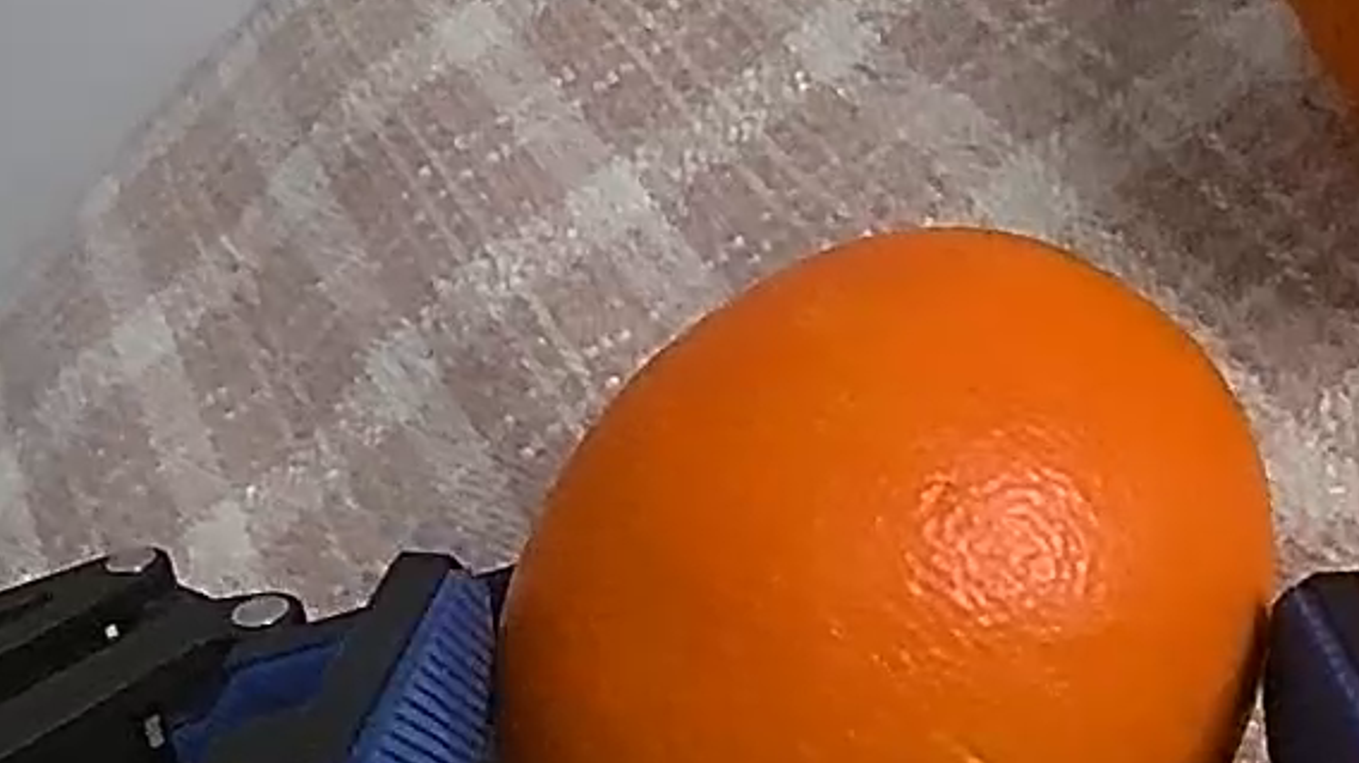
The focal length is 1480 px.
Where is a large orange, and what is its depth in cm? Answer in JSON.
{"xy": [886, 608], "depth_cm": 10.2}
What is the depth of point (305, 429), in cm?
20.6
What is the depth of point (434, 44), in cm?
23.8
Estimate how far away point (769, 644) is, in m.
0.103
